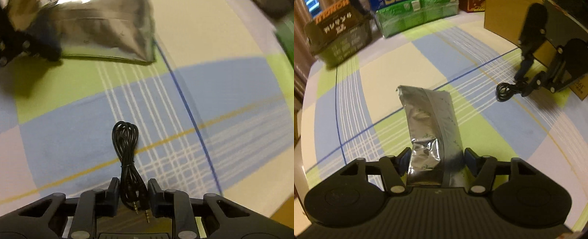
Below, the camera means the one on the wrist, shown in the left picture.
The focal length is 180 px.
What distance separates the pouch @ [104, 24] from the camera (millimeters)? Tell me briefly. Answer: Measured from the camera, the pouch @ [104, 24] is 176 millimeters away.
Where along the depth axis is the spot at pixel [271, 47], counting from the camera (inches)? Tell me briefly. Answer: The estimated depth of the spot at pixel [271, 47] from the camera is 10.2 inches.
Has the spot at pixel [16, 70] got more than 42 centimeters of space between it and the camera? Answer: nope
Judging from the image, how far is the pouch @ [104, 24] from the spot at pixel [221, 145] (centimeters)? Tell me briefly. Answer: Measured point to point, the pouch @ [104, 24] and the spot at pixel [221, 145] are 18.3 centimeters apart.
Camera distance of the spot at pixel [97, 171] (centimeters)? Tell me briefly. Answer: Seen from the camera, the spot at pixel [97, 171] lies at a depth of 16.1 centimeters.
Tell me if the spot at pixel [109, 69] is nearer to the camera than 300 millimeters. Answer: yep
